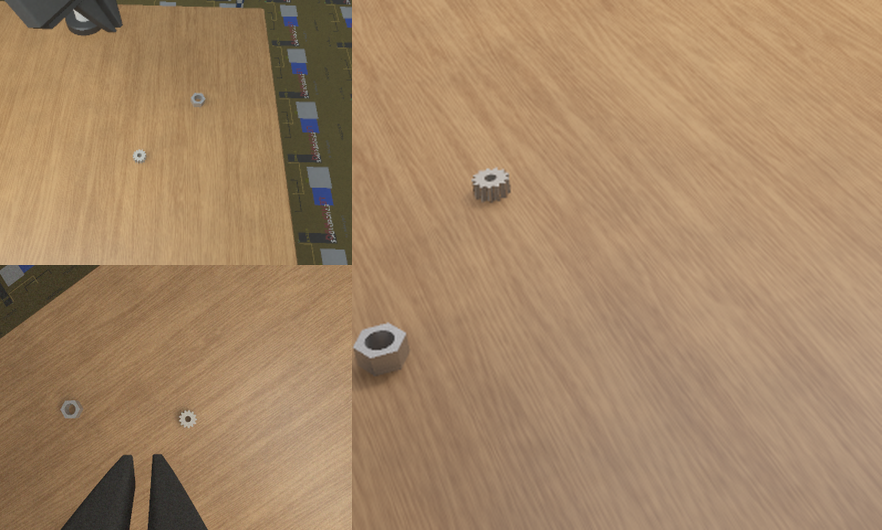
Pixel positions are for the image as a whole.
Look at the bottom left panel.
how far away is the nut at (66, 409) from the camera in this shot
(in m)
That's 0.415 metres.
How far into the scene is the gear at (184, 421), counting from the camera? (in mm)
Depth: 397 millimetres.
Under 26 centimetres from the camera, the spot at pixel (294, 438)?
no
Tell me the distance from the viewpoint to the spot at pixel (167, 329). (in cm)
It's roughly 41.5 centimetres from the lens.
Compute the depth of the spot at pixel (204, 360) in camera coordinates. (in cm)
40.9 centimetres from the camera.
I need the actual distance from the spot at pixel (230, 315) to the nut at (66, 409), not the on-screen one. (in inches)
Approximately 10.8 inches.
